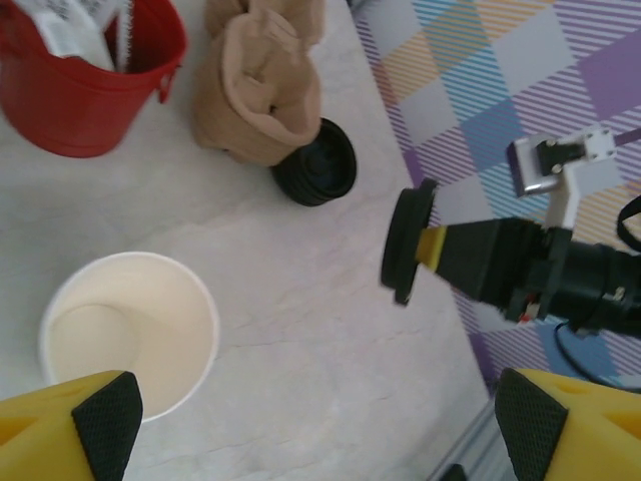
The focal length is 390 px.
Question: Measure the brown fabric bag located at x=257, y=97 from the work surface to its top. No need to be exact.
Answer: The brown fabric bag located at x=257, y=97 rises 10cm from the work surface.

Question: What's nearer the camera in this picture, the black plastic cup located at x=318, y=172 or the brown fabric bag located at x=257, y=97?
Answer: The nearer to the camera, of the black plastic cup located at x=318, y=172 and the brown fabric bag located at x=257, y=97, is the brown fabric bag.

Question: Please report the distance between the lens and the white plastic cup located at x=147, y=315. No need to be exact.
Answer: The white plastic cup located at x=147, y=315 sits 28cm from the camera.

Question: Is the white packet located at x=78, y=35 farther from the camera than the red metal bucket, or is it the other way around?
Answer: Of the white packet located at x=78, y=35 and the red metal bucket, the more distant from the viewpoint is the red metal bucket.

